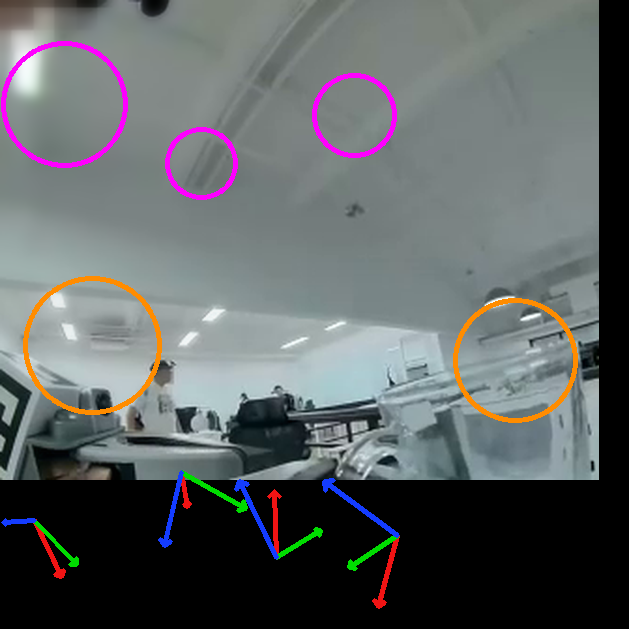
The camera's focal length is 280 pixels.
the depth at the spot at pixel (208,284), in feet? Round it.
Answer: Along the camera's viewing axis, the spot at pixel (208,284) is 10 feet out.
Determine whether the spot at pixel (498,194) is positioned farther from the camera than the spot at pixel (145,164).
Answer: yes
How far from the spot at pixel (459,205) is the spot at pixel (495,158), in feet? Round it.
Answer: The distance of the spot at pixel (495,158) from the spot at pixel (459,205) is about 3 feet.
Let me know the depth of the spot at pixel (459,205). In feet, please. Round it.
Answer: The camera's distance to the spot at pixel (459,205) comes out to 12 feet.
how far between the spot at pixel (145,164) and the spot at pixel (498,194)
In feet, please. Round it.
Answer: The actual distance between the spot at pixel (145,164) and the spot at pixel (498,194) is close to 14 feet.
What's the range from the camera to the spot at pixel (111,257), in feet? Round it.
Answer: From the viewpoint of this photo, the spot at pixel (111,257) is 8 feet away.
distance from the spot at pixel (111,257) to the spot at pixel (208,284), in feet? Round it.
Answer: Between the spot at pixel (111,257) and the spot at pixel (208,284), the distance is 3 feet.
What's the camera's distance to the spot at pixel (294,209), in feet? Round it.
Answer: In this image, the depth of the spot at pixel (294,209) is roughly 12 feet.
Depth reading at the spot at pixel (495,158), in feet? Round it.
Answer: In this image, the depth of the spot at pixel (495,158) is roughly 10 feet.
